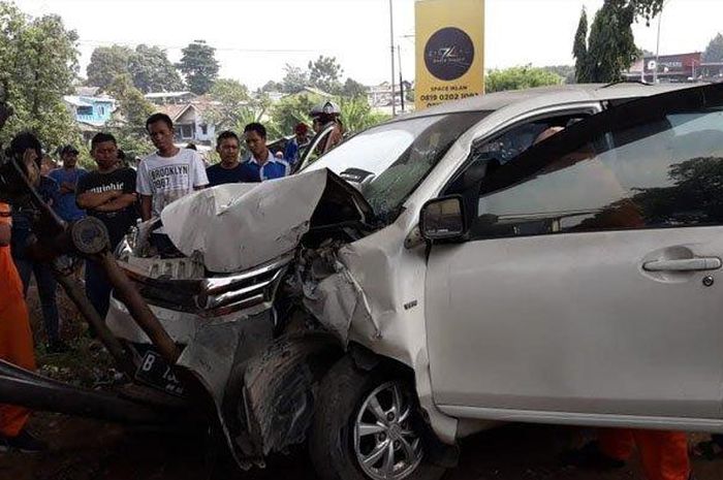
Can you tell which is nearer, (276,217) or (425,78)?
(276,217)

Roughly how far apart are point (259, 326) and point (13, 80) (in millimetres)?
26774

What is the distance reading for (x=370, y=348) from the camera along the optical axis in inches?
103

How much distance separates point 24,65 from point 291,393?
89.0 ft

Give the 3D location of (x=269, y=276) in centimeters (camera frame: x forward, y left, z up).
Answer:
(281, 41, -16)

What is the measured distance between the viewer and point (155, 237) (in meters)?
3.57

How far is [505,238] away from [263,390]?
1186mm

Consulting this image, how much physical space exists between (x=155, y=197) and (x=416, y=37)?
185 inches

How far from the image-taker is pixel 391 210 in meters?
2.90

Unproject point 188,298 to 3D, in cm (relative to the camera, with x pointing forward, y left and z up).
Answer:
(289, 78, -27)

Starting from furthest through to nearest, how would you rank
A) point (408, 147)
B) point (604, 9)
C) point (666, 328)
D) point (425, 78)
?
point (604, 9), point (425, 78), point (408, 147), point (666, 328)

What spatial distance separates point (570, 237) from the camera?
2562 mm

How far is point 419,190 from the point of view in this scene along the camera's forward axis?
286 cm

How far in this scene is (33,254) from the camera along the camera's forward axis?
2.86m

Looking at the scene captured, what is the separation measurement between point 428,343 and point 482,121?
109 centimetres

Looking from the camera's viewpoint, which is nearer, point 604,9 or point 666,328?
point 666,328

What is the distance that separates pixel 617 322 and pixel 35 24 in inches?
1112

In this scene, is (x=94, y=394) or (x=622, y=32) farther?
(x=622, y=32)

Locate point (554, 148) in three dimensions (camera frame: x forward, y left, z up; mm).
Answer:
(2666, -806, 385)

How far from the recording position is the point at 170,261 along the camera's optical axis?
10.4ft

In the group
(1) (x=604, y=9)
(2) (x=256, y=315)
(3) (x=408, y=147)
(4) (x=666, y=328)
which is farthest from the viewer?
(1) (x=604, y=9)

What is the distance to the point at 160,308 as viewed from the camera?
9.94 ft

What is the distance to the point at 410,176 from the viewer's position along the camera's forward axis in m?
3.09
